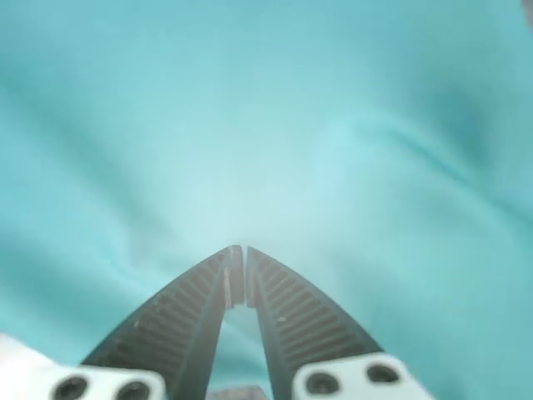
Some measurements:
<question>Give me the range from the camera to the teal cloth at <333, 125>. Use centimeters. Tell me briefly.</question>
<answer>It's about 14.0 cm away.</answer>
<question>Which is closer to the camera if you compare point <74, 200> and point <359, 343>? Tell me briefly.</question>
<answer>Point <359, 343>, by the look of it.</answer>
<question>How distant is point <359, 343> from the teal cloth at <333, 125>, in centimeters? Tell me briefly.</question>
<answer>About 8.1 cm.</answer>
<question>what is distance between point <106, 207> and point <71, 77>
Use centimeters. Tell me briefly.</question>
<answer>They're about 4.8 cm apart.</answer>
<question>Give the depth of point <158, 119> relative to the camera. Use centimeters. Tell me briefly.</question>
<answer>Approximately 13.9 cm.</answer>
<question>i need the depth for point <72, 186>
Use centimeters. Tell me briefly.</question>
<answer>14.2 cm from the camera.</answer>
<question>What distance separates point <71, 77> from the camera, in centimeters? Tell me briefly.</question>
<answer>Maybe 13.4 cm.</answer>
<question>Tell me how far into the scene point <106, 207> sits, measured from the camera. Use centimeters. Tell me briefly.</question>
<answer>14.3 cm.</answer>
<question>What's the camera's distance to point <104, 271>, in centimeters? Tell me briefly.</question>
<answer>Roughly 14.7 cm from the viewpoint.</answer>
